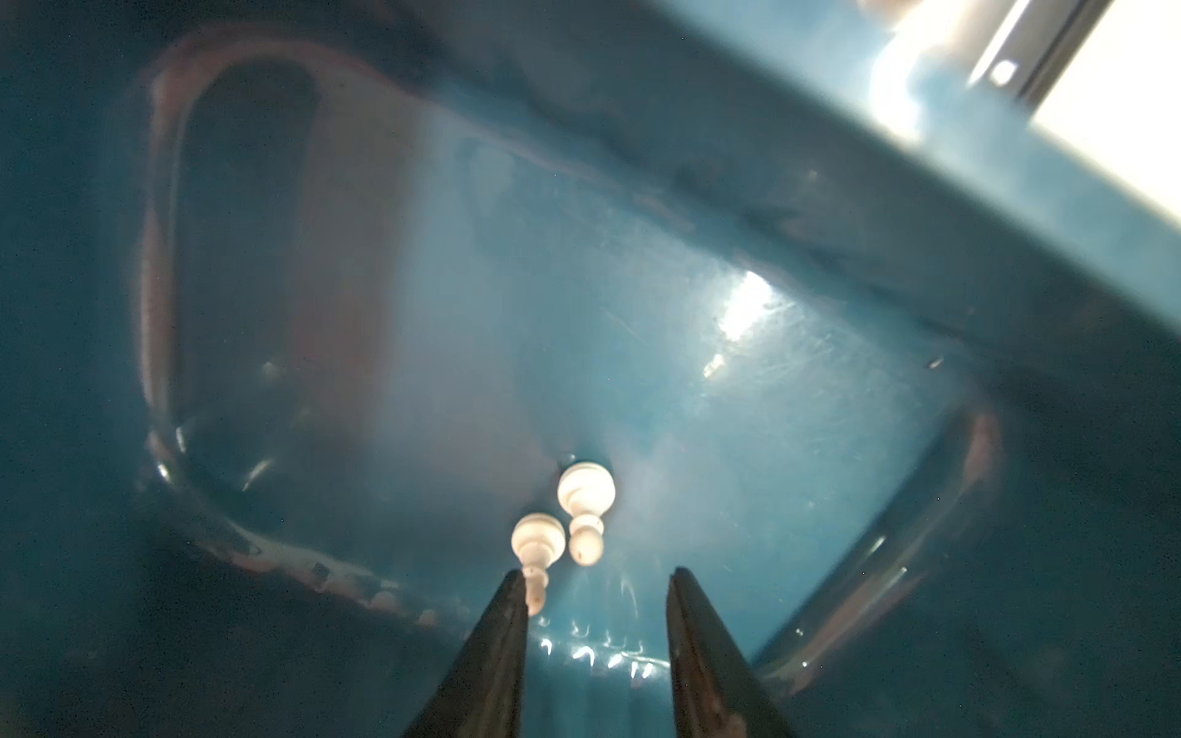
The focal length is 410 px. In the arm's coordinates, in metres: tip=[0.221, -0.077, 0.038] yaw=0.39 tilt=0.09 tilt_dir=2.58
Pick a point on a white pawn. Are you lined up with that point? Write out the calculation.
White pawn: pixel (584, 485)
Spot straight below the gripper: (590, 577)
Gap right in the picture ≈ -0.003 m
Gap up in the picture ≈ 0.012 m
Picture right, in the arm's axes = (cos(yaw), sin(yaw)) = (cos(0.39), sin(0.39)) = (0.925, 0.380)
Picture up, in the arm's axes = (-sin(yaw), cos(yaw)) = (-0.380, 0.925)
Move = gap right × picture right + gap up × picture up = -0.003 × (0.925, 0.380) + 0.012 × (-0.380, 0.925) = (-0.007, 0.010) m
New position = tip + move = (0.221, -0.077) + (-0.007, 0.010) = (0.214, -0.067) m
Distance to move = √((-0.007)² + 0.010²) = 0.012 m
Lined up (within 0.02 m)? 0.012 < 0.02, so yes
